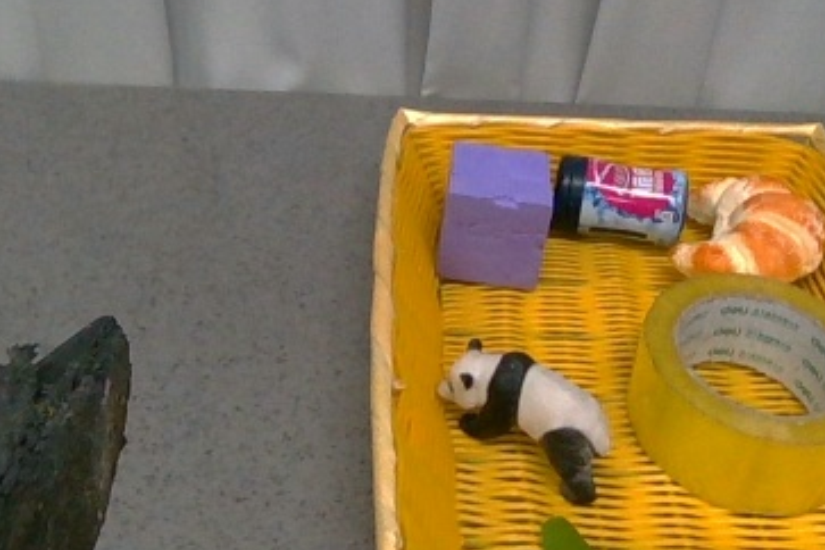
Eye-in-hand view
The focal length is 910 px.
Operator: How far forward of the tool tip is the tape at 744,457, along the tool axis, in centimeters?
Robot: 20.2 cm
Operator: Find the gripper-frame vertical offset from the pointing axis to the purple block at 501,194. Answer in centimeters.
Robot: 18.6 cm down
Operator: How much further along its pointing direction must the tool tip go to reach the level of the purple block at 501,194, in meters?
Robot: 0.351 m
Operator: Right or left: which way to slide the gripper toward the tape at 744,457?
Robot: Right
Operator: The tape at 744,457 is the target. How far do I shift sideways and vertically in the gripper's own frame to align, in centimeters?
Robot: 13.3 cm right / 23.2 cm down
